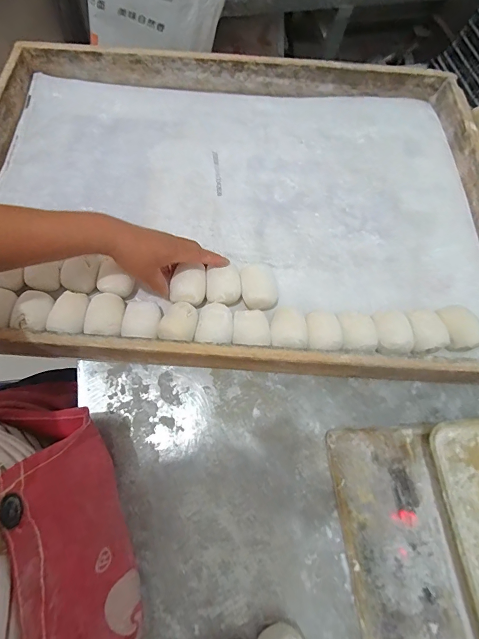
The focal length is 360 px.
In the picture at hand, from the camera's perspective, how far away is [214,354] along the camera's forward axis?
429mm

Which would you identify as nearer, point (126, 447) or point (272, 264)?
point (126, 447)

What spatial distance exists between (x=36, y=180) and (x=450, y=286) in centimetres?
67.4

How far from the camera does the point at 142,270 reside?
425mm

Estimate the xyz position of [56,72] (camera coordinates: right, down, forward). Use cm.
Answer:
(-35.6, -48.2, 60.7)

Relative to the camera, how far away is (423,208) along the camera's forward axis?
61.3 cm

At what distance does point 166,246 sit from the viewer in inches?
16.69

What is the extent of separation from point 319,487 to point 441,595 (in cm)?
13.6

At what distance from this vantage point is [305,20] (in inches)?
57.31

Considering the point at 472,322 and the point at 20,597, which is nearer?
the point at 20,597

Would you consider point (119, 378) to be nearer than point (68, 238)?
No

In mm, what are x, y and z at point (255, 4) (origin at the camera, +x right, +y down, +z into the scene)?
(57, -1212, 1255)

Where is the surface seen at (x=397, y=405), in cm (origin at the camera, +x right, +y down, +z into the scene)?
(20.3, 10.6, 51.9)

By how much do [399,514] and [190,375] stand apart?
275mm

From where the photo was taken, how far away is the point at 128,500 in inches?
17.20

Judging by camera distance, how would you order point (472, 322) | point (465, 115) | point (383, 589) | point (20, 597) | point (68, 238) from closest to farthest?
point (20, 597), point (68, 238), point (383, 589), point (472, 322), point (465, 115)

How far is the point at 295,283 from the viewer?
1.793 feet

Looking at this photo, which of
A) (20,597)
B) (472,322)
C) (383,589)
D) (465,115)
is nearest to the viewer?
(20,597)

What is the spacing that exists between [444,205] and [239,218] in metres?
0.341

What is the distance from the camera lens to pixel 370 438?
0.455 metres

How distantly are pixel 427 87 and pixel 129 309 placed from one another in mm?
686

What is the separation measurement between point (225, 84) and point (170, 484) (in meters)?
0.684

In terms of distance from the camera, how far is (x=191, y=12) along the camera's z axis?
983mm
